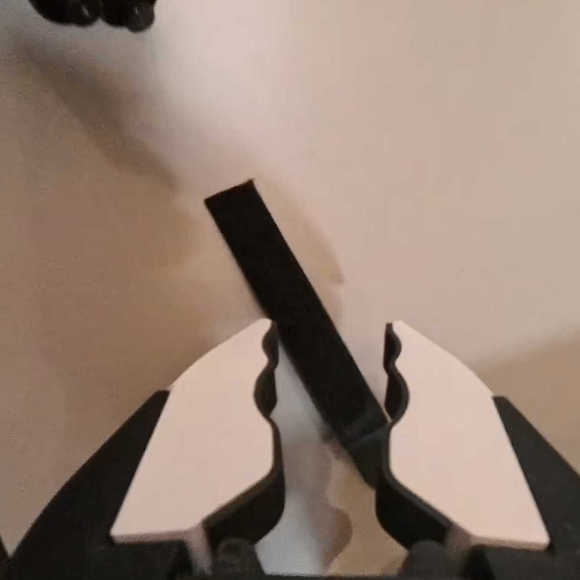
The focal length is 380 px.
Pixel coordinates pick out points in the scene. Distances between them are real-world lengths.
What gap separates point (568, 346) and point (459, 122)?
0.125 m

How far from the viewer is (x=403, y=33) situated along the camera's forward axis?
191 mm

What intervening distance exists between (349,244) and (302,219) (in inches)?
0.91

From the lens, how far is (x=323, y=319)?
6.31 inches

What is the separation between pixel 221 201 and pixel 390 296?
8.2 cm

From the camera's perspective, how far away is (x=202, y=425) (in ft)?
0.272

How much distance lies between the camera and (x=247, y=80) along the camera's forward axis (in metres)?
0.174

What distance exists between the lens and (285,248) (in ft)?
0.537

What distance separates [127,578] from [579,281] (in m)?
0.226

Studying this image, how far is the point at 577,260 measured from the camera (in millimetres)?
187

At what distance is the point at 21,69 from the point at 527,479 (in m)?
0.204

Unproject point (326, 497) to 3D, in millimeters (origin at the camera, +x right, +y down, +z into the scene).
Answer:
(16, 89, 149)

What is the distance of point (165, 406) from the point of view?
9.0cm

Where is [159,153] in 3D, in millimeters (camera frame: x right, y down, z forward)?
(-49, -51, 164)

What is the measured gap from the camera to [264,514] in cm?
6.8

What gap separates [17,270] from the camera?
148mm

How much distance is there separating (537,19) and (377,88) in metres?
0.104

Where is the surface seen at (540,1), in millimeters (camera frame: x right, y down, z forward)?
(132, -148, 208)
